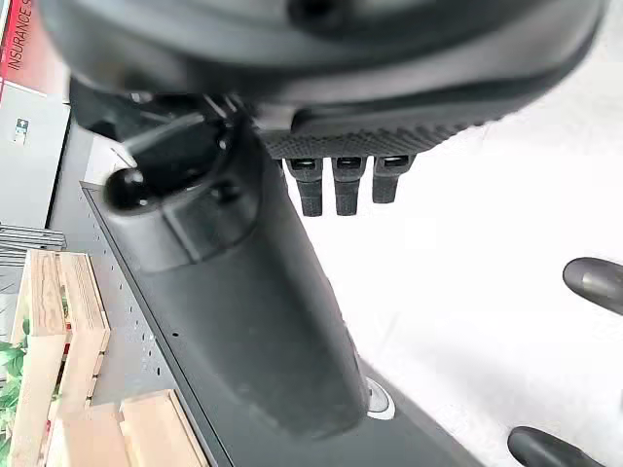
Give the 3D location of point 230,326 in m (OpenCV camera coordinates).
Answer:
(-0.017, 0.018, 0.065)

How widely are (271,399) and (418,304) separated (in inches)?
23.58

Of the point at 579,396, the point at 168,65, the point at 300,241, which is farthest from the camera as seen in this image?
the point at 579,396

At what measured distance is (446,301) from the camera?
615mm

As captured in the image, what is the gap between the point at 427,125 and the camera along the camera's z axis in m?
0.07

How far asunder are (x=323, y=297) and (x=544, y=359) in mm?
629

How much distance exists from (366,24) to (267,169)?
0.03 metres

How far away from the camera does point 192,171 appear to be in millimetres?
60

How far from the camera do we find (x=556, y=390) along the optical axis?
0.49 m

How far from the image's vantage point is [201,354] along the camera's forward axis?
70 millimetres

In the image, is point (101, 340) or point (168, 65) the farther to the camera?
point (101, 340)

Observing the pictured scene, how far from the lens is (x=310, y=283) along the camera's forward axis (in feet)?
0.23

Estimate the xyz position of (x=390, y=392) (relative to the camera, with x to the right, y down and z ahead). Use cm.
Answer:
(16.7, 30.5, 59.4)

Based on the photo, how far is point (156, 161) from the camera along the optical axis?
0.06 m

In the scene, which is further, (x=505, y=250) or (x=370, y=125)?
(x=505, y=250)

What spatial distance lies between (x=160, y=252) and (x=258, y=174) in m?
0.02

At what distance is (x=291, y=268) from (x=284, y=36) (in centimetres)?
4.3

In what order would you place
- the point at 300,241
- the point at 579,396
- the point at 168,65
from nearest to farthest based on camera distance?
1. the point at 168,65
2. the point at 300,241
3. the point at 579,396

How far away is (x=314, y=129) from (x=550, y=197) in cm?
64.7

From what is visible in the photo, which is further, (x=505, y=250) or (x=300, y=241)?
(x=505, y=250)

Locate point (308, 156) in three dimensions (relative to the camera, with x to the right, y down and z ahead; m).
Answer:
(0.000, -0.026, 0.088)

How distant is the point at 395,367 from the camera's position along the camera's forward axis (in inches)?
23.71

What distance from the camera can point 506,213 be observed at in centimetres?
58.0
